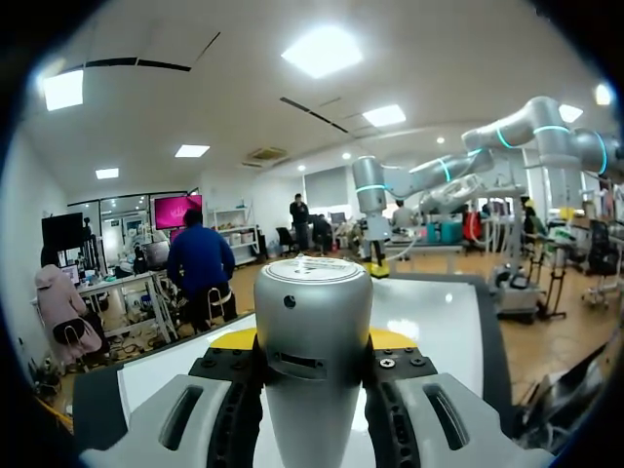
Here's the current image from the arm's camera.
<question>Estimate the true distance between the probe at pixel [312, 302] and point [383, 186].</question>
<answer>64 cm.</answer>
<question>The probe at pixel [312, 302]: less than 20 cm from camera? Reply YES or NO.</question>
<answer>YES.</answer>
<question>I'm trying to figure out if point [401, 194] or point [179, 146] is closer to the camera. Which?</question>
<answer>Point [401, 194].</answer>
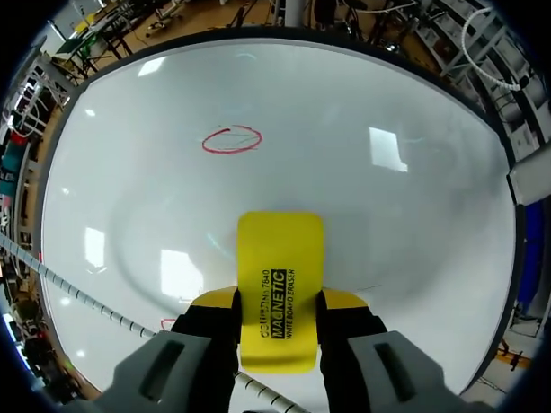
<question>Estimate the true distance between point [396, 201] and point [258, 308].</question>
<answer>13 cm.</answer>
<question>The eraser at pixel [280, 267]: less than 20 cm from camera? Reply YES or NO.</question>
<answer>YES.</answer>
<question>I'm trying to figure out if point [423, 176] or point [258, 308] is closer to the camera. Which?</question>
<answer>Point [258, 308].</answer>
